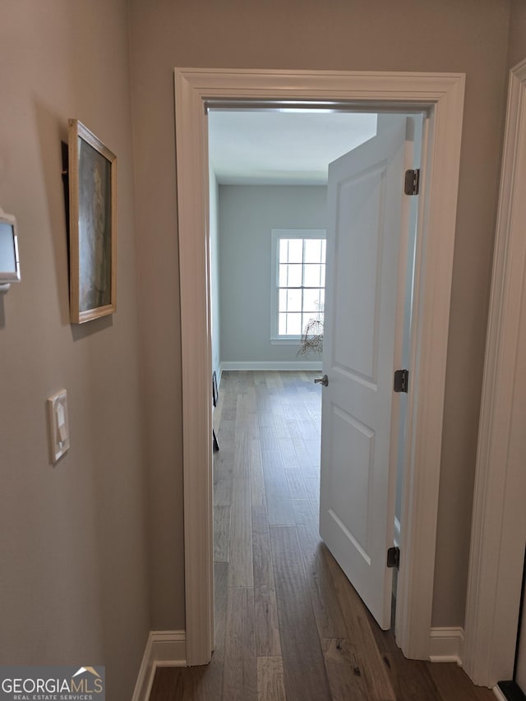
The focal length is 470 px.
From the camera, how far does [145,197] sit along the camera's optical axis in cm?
161

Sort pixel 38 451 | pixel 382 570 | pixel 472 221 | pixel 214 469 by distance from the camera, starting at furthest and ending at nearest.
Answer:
pixel 214 469 > pixel 382 570 > pixel 472 221 > pixel 38 451

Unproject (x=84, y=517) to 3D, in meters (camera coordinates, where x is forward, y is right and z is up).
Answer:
(1.09, -0.41, -0.39)

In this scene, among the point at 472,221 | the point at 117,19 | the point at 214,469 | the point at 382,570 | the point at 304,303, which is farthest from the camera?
the point at 304,303

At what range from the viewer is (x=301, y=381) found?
6.66 meters

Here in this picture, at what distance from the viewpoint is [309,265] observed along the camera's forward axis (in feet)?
23.6

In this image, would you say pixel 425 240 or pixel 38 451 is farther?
pixel 425 240

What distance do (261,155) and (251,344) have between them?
9.91 ft

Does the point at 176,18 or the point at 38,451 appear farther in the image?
the point at 176,18

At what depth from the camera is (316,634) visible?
2.00 m

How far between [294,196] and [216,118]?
11.5 ft

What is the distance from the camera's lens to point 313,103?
5.23 ft

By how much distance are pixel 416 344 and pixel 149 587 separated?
4.49 feet

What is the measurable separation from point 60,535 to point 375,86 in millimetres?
1583

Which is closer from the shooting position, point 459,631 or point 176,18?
point 176,18

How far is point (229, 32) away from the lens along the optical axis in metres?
1.53

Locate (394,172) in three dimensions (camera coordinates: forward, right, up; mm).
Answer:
(1837, 511, 692)

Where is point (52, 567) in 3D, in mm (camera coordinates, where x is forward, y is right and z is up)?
(894, -400, -412)

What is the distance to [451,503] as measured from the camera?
1.82 meters

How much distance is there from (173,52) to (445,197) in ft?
3.37

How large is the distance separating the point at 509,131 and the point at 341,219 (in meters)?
0.89

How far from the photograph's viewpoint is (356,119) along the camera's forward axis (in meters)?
3.76

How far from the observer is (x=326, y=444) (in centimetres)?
255
